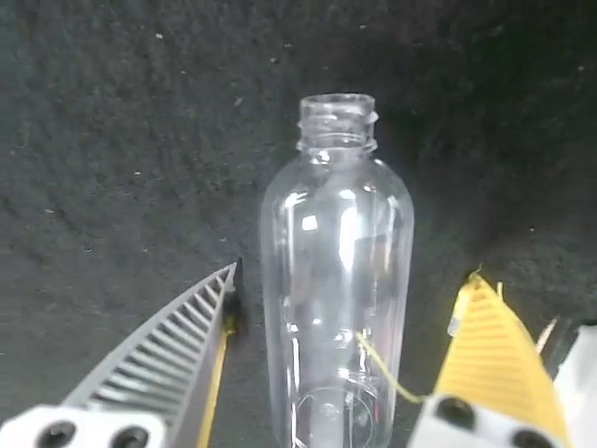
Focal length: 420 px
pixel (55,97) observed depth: 16.1 cm.
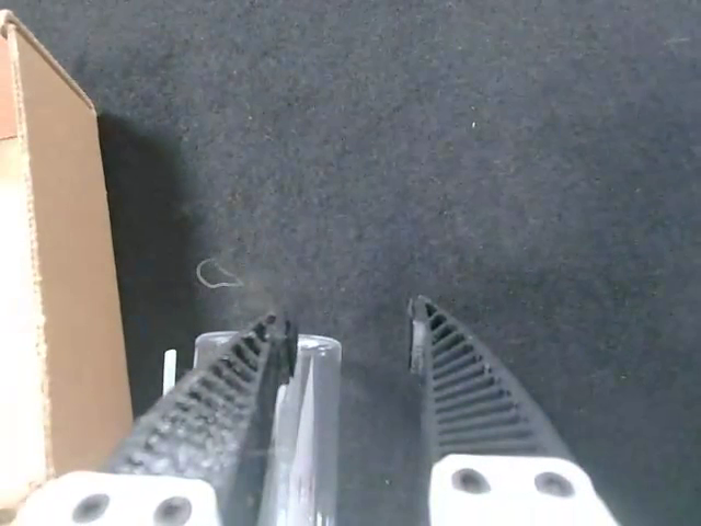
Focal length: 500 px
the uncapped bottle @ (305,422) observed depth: 14.6 cm.
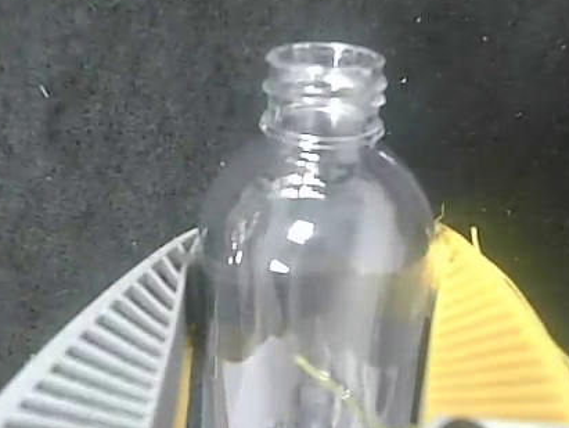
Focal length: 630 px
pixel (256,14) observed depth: 13.8 cm.
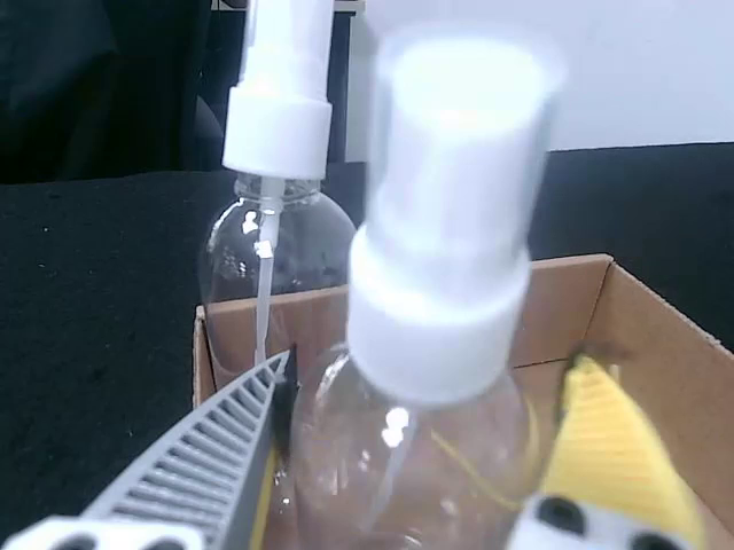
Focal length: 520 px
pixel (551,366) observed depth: 22.0 cm.
